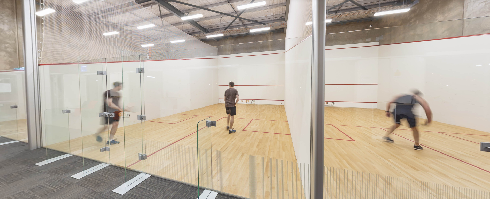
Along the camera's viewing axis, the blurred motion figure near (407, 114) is 4.32 m out.
